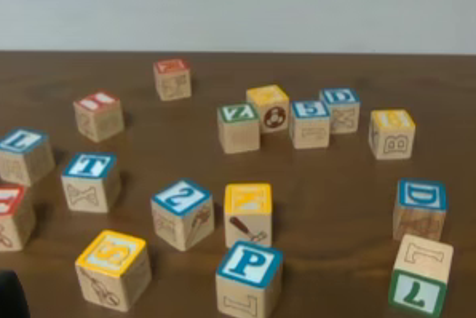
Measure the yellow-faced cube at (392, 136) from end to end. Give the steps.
True size ≈ 4.0 cm
Edge pixels: (392, 111), (392, 159)
Size in the image = 159 - 111 = 48 px
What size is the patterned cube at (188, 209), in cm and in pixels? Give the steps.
True size ≈ 4.3 cm
Edge pixels: (157, 232), (210, 195)
Size in the image = sqrt((210 - 157)^2 + (232 - 195)^2) = 65 px
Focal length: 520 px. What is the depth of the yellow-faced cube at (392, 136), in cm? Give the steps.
Depth = focal length * true size / size in the image = 520 * 4.0 / 48 = 43.3 cm
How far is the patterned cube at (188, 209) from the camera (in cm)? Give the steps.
Depth = focal length * true size / size in the image = 520 * 4.3 / 65 = 34.4 cm
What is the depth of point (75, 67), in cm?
57.9
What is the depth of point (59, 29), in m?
0.607
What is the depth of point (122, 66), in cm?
58.6
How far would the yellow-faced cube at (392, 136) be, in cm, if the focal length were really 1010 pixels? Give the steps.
Depth = focal length * true size / size in the image = 1010 * 4.0 / 48 = 84.2 cm
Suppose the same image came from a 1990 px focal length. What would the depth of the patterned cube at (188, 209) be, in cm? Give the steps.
Depth = focal length * true size / size in the image = 1990 * 4.3 / 65 = 131.6 cm
